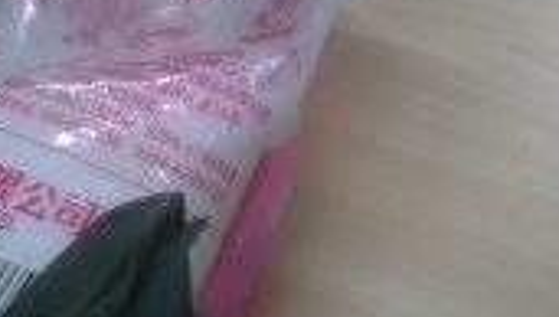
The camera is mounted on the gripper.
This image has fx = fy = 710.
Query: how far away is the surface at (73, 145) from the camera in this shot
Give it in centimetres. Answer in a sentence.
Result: The scene depth at the surface at (73, 145) is 14.9 cm.
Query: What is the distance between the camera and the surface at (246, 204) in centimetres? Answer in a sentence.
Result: The scene depth at the surface at (246, 204) is 15.6 cm.
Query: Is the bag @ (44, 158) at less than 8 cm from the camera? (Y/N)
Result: N
